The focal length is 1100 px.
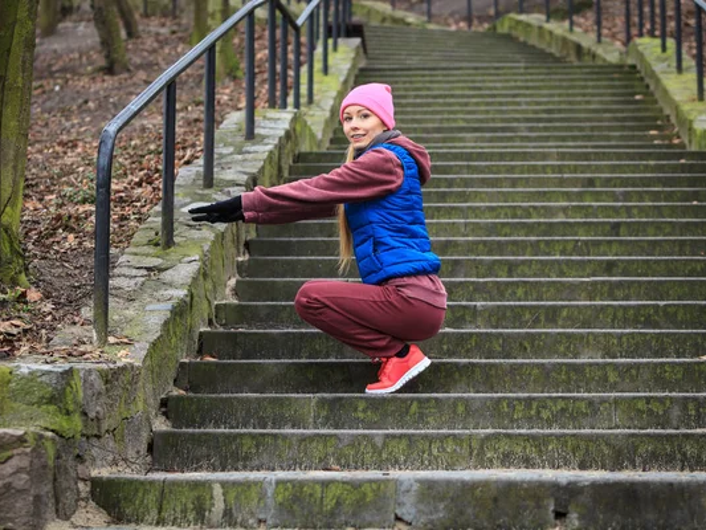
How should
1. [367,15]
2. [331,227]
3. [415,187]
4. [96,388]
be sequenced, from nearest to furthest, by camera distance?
[96,388] → [415,187] → [331,227] → [367,15]

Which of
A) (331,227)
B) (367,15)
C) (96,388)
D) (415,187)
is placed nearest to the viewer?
(96,388)

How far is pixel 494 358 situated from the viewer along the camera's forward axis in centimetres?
525

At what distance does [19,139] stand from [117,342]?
4.32ft

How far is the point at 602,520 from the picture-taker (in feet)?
12.0

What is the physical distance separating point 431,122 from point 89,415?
6.56 meters

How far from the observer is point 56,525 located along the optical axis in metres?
3.63

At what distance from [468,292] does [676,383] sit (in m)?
1.40

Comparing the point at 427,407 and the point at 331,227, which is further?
the point at 331,227

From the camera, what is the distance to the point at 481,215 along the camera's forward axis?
23.5 feet

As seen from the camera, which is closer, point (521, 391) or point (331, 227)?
point (521, 391)

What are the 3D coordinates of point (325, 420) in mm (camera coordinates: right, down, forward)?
(-117, 655, 4644)

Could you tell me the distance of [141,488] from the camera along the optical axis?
3.86 m

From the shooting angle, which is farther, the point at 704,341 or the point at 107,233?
the point at 704,341

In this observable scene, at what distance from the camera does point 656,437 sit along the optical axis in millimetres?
4214

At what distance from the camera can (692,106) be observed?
361 inches

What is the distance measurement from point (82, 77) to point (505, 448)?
11.8 metres

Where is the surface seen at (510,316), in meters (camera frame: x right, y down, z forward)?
(0.80, 0.26, 5.61)

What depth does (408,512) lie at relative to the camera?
374 cm

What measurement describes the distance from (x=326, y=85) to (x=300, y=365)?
5.88 meters

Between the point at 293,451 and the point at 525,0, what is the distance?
1639cm

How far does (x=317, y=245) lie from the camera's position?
6.62 meters

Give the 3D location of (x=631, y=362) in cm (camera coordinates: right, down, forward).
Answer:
(123, 43, 489)
